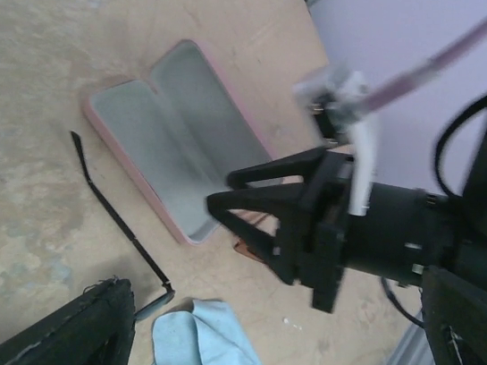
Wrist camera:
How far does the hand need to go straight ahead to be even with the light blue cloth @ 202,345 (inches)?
approximately 5.1 inches
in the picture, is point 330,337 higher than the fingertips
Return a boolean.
false
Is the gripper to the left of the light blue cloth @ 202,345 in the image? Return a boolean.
false
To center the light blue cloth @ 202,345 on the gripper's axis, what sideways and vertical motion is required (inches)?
left 2.4 inches, down 7.5 inches
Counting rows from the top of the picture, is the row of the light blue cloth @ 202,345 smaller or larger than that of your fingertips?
larger
